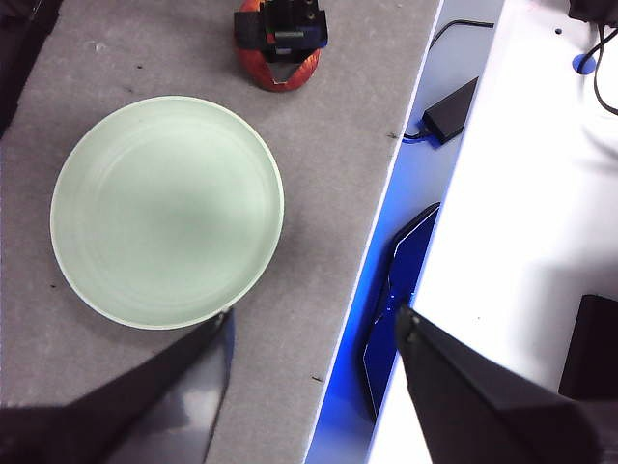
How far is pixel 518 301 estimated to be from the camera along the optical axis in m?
0.36

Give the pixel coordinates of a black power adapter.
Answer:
(449, 108)

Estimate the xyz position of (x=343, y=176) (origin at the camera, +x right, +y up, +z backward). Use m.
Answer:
(0.024, 0.050, -0.387)

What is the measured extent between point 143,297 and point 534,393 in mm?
353

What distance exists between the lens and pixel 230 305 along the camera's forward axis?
1.237 feet

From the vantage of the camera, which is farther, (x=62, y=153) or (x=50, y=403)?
(x=62, y=153)

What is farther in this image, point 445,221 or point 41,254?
point 41,254

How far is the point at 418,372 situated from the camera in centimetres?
11.2

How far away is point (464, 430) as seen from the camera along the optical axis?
0.289ft

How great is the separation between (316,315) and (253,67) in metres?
0.21

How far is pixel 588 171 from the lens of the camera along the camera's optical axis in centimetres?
36.8

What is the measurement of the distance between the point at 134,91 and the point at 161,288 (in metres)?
0.19

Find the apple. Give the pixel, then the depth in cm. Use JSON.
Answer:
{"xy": [303, 72], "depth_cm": 36.8}

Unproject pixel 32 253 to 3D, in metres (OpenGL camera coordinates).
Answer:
(-0.259, -0.019, -0.403)

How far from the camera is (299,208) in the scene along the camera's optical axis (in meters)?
0.39

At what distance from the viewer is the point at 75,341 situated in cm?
38.7

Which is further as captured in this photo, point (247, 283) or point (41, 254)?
point (41, 254)

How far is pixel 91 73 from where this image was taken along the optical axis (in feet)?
1.38

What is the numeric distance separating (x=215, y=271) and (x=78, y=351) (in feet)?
0.46
